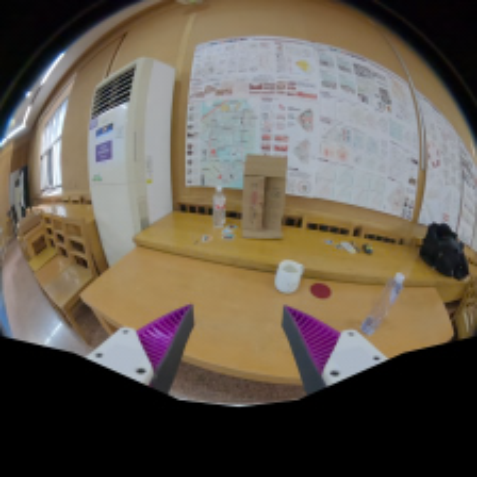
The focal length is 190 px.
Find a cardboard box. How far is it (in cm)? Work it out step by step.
Pixel: (265, 194)
Edges: (243, 196), (284, 196)
Span in the image = 284 - 243 = 41 px
Physical span ≈ 21.6 cm
Distance from the camera = focal length * physical span / span in the image = 190 * 21.6 / 41 = 100.1 cm
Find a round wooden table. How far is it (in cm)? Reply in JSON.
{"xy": [214, 299], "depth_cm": 61.3}
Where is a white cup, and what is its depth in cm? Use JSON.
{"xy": [290, 275], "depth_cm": 60.6}
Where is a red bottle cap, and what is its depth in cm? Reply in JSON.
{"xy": [322, 290], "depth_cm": 66.1}
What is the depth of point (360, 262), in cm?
75.8
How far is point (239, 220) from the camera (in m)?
1.16
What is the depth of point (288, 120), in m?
0.90
